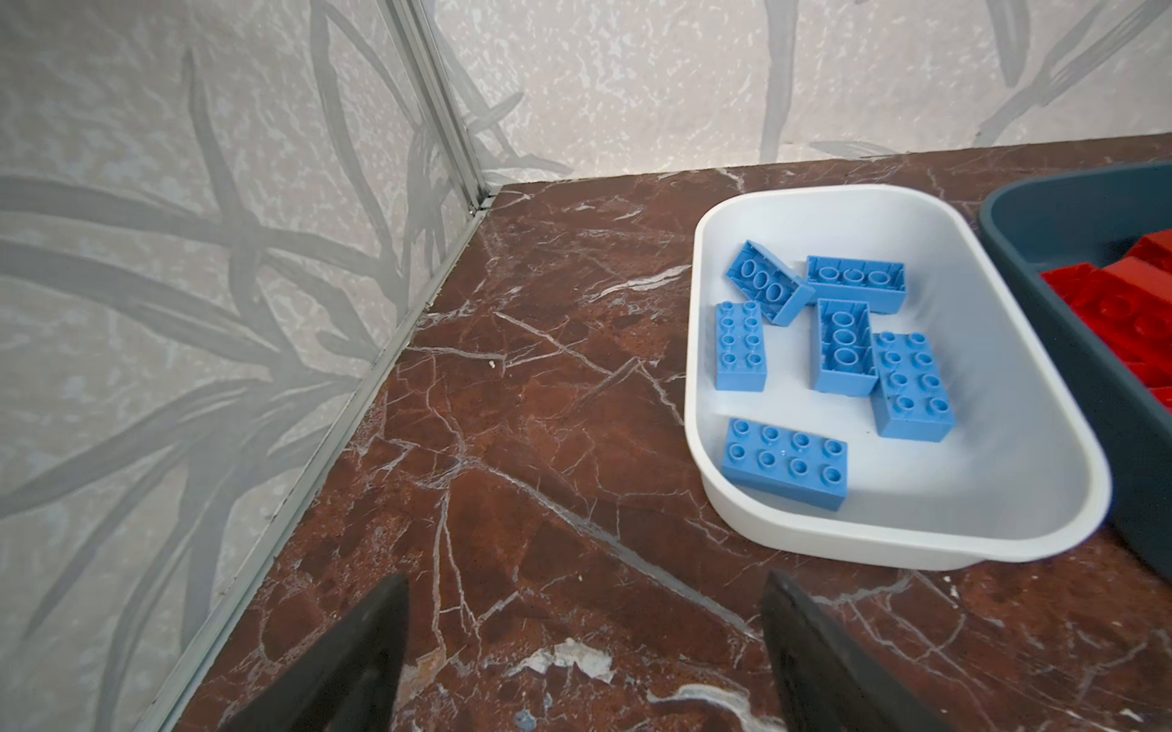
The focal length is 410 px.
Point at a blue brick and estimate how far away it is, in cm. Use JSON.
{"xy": [779, 461], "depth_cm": 23.2}
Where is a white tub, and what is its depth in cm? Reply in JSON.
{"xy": [1003, 494], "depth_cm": 19.3}
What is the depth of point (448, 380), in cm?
35.2
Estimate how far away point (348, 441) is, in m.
0.33
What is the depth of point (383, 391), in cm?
36.0
